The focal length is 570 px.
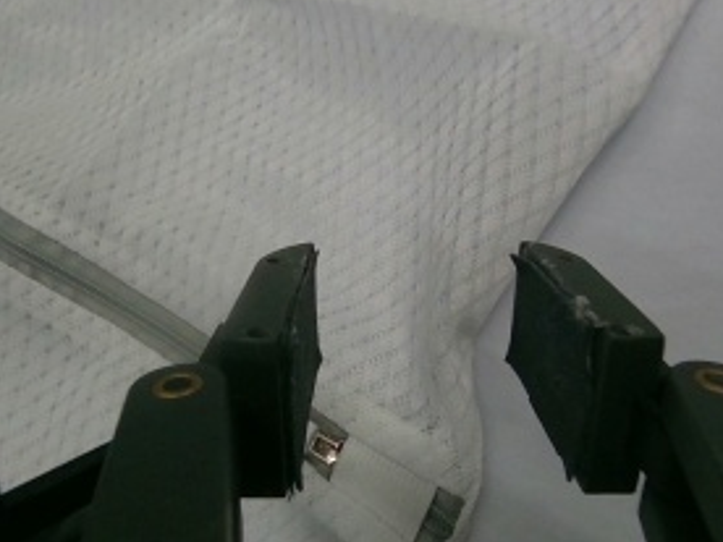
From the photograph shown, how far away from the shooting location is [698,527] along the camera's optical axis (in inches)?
2.45

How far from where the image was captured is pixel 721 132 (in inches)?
5.71

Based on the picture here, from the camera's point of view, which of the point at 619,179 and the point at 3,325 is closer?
the point at 619,179

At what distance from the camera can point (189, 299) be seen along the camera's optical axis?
0.17 metres

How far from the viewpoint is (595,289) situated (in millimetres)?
85

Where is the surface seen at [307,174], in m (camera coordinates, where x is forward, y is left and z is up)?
(0.174, 0.016, 0.029)

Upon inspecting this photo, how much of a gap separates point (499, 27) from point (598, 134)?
0.05 metres

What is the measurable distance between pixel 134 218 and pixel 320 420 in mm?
93

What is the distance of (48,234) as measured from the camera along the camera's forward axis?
7.63 inches

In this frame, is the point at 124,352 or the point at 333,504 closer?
the point at 333,504

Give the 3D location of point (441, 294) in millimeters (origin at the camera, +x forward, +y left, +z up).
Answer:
(148, -21, -6)

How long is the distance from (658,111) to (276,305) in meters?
0.13

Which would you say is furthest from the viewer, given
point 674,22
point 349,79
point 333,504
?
point 349,79

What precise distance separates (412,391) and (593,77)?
10.2cm

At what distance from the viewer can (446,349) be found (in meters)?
0.14

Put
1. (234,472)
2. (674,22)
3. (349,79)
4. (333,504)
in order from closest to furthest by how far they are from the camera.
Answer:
(234,472) → (333,504) → (674,22) → (349,79)

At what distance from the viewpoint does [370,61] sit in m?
0.18

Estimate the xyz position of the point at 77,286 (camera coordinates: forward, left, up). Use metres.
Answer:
(0.181, 0.089, -0.005)

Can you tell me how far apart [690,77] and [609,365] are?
11.9 cm

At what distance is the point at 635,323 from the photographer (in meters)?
0.07

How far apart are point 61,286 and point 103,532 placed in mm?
153

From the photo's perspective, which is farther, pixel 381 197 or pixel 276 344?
pixel 381 197

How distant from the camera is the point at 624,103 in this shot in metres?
0.15
